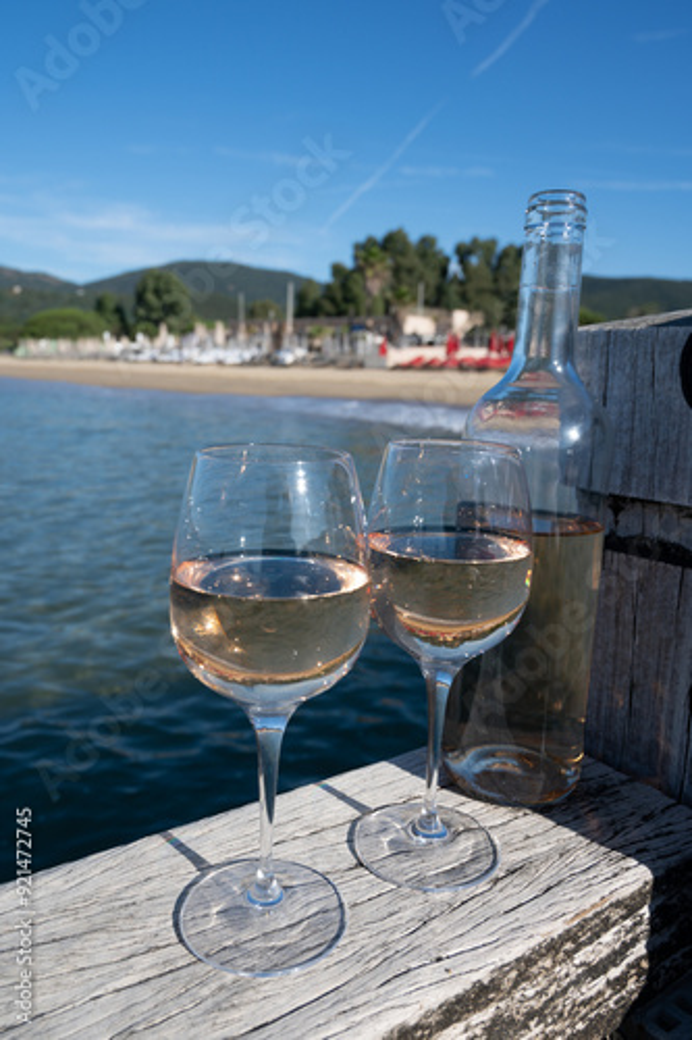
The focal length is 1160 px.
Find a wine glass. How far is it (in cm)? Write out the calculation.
Pixel: (267, 664)
Edges: (258, 972), (275, 448)
Size in pixels = √((275 − 258)² + (972 − 448)²) = 524 px
Actual size ≈ 20.0 cm
Depth = focal length × actual size / size in pixels = 1160 × 20.0 / 524 = 44.3 cm
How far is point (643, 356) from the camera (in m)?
0.605
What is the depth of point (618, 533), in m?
0.632
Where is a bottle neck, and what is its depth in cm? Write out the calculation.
Pixel: (549, 296)
Edges: (541, 367), (557, 225)
Size in pixels = √((557 − 541)² + (367 − 225)²) = 143 px
Actual size ≈ 7.1 cm
Depth = focal length × actual size / size in pixels = 1160 × 7.1 / 143 = 57.6 cm
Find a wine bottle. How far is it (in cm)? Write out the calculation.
Pixel: (568, 537)
Edges: (522, 803), (564, 192)
Size in pixels = √((564 − 522)² + (803 − 192)²) = 612 px
Actual size ≈ 31.0 cm
Depth = focal length × actual size / size in pixels = 1160 × 31.0 / 612 = 58.8 cm
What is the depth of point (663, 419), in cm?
59.8
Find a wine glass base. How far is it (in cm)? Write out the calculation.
Pixel: (260, 926)
Edges: (177, 920), (343, 920)
Size in pixels = 343 − 177 = 166 px
Actual size ≈ 7.0 cm
Depth = focal length × actual size / size in pixels = 1160 × 7.0 / 166 = 48.9 cm
